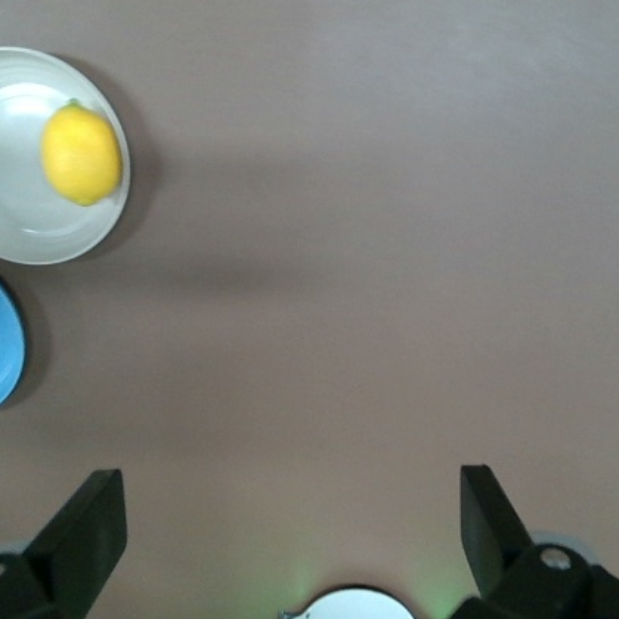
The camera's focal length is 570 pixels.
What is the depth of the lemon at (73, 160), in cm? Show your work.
Physical span ≈ 7.1 cm
Edges: (51, 183), (110, 125)
Apparent span = √((110 - 51)² + (183 - 125)²) = 83 px
Depth = focal length · physical span / apparent span = 570 · 7.1 / 83 = 48.8 cm
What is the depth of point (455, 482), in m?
0.63
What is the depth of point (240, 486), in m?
0.64
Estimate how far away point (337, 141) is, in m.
0.53
